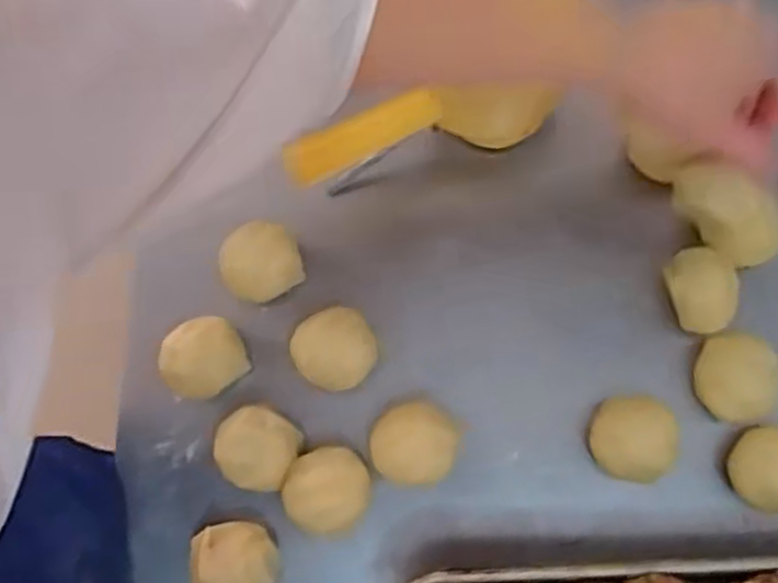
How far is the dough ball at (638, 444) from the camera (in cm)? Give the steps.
Edge pixels: (585, 439), (679, 439)
Physical size ≈ 6.2 cm
Size in pixels = 679 - 585 = 94 px
Focal length ≈ 780 px
Depth = focal length × physical size / size in pixels = 780 × 6.2 / 94 = 51.4 cm
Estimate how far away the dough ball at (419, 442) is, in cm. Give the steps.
Edge pixels: (368, 442), (459, 442)
Physical size ≈ 6.0 cm
Size in pixels = 459 - 368 = 91 px
Depth = focal length × physical size / size in pixels = 780 × 6.0 / 91 = 51.4 cm
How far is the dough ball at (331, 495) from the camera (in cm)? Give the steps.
Edge pixels: (326, 444), (326, 536)
Physical size ≈ 5.9 cm
Size in pixels = 536 - 444 = 92 px
Depth = focal length × physical size / size in pixels = 780 × 5.9 / 92 = 50.0 cm
